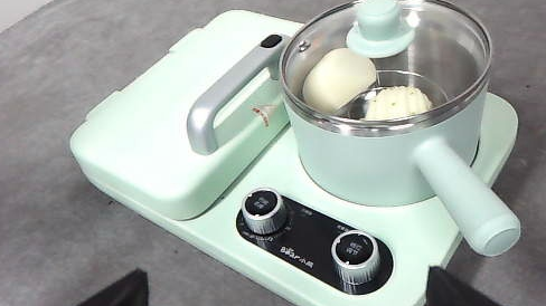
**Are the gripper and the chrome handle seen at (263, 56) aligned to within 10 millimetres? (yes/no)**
No

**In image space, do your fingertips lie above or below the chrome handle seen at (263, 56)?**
Below

